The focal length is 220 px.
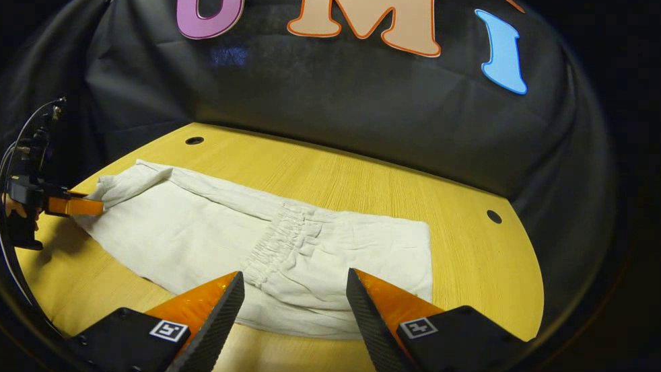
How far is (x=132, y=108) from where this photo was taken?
1.845 feet

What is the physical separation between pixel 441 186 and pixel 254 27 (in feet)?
2.259

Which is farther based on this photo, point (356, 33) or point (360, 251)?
point (356, 33)

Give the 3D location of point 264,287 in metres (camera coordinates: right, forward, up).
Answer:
(-0.072, 0.220, -0.135)

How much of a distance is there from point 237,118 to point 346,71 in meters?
0.352

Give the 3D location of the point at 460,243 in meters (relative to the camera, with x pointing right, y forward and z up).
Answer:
(0.273, 0.376, -0.129)

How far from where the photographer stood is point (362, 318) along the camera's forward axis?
0.347 feet

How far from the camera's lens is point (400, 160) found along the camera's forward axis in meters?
0.588

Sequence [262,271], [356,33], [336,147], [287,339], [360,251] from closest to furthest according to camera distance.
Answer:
[287,339]
[262,271]
[360,251]
[356,33]
[336,147]

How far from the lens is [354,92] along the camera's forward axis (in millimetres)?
484

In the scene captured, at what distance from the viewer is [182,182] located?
14.96 inches

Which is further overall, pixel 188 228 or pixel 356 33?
pixel 356 33

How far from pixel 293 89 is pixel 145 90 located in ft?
1.951

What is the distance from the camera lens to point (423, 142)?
0.536 metres

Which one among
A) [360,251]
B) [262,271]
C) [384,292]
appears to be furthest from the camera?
[360,251]

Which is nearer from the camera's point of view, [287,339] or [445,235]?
[287,339]

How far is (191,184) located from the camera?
377 millimetres

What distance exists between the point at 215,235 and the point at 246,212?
0.070 metres

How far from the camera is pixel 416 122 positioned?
0.506 metres

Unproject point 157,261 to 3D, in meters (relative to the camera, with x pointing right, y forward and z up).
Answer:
(-0.250, 0.228, -0.131)

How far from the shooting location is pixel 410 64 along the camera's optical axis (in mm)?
417

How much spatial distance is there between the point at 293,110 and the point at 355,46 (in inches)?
9.97

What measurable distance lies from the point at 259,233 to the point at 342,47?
1.581 feet
